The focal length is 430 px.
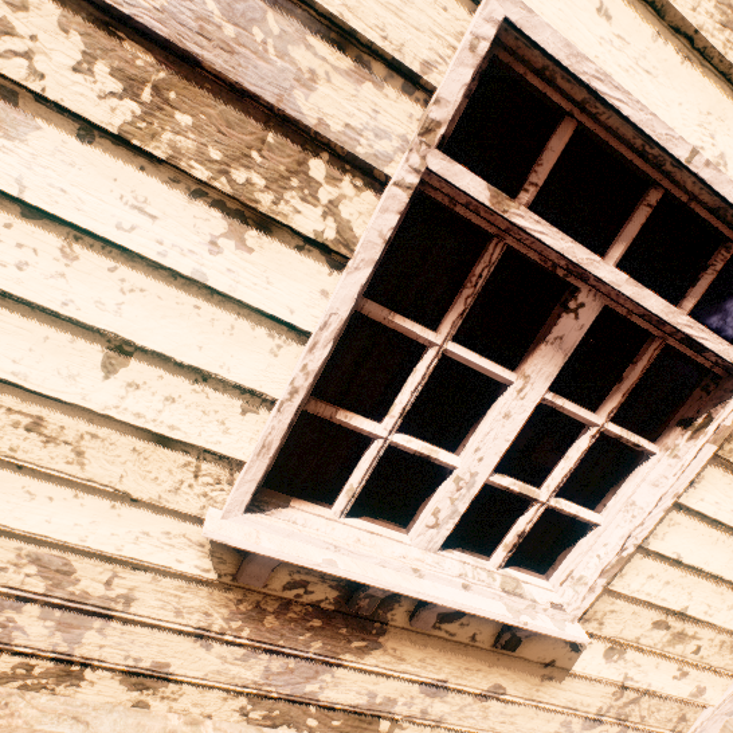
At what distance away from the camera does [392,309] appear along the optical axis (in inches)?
52.2

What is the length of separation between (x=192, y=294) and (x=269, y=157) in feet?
1.22

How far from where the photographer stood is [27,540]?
1.19m

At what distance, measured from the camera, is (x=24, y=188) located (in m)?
0.89

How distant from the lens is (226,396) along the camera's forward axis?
1154 millimetres

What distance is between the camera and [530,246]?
3.85 ft

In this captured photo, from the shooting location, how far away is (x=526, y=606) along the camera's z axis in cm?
161

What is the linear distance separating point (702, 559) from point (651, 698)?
843 millimetres

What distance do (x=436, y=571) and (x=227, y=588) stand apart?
695 mm

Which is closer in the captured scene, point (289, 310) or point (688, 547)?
point (289, 310)

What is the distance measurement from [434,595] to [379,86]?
4.80 feet

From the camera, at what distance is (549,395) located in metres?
1.41

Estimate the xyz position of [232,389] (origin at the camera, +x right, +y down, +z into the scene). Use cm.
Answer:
(-36, 6, 115)

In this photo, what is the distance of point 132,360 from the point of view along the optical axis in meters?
1.07

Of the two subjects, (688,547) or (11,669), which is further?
(688,547)

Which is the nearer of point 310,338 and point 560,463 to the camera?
point 310,338

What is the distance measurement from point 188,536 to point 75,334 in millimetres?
664

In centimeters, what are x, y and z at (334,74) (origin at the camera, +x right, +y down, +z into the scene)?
(-7, -65, 94)

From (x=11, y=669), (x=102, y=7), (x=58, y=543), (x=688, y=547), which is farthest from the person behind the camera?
(x=688, y=547)

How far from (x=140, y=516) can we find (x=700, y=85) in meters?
1.89

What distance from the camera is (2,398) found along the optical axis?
1.04 m

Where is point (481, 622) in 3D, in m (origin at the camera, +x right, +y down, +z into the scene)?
(0.43, 0.96, 1.66)

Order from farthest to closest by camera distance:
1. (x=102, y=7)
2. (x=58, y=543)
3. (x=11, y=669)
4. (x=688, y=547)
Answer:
1. (x=688, y=547)
2. (x=11, y=669)
3. (x=58, y=543)
4. (x=102, y=7)
